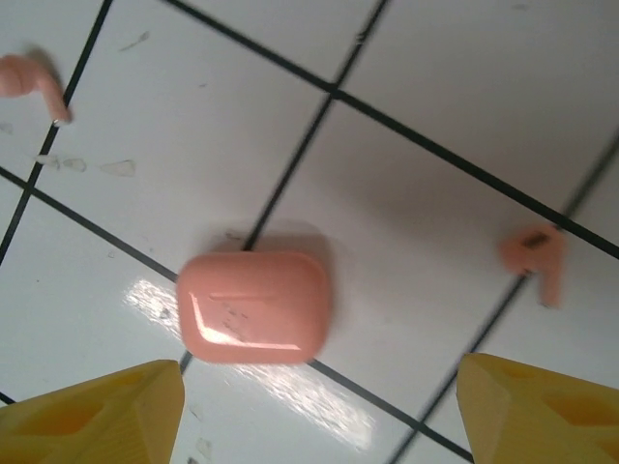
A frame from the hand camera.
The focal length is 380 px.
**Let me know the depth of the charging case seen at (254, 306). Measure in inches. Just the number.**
5.5

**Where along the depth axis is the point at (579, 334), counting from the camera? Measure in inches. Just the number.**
5.8

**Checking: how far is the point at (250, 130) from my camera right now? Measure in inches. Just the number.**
6.0

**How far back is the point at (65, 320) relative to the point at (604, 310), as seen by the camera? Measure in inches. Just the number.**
1.2

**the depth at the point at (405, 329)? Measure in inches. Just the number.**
6.1

